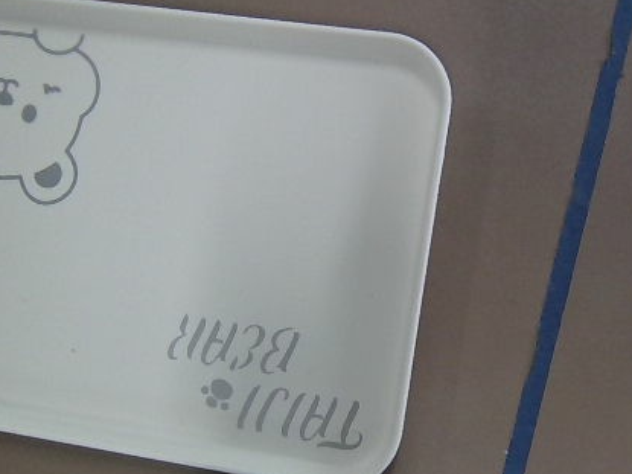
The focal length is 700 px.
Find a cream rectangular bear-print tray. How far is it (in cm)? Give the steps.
Location: (165, 211)
Edge pixels: (129, 454), (177, 11)
Size in pixels = √((177 - 129)² + (454 - 11)²) = 446 px
Real size ≈ 22.6 cm
Depth = focal length × real size / size in pixels = 700 × 22.6 / 446 = 35.5 cm
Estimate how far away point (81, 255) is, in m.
0.36
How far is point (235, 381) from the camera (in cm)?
35.6
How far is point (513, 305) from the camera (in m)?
0.34
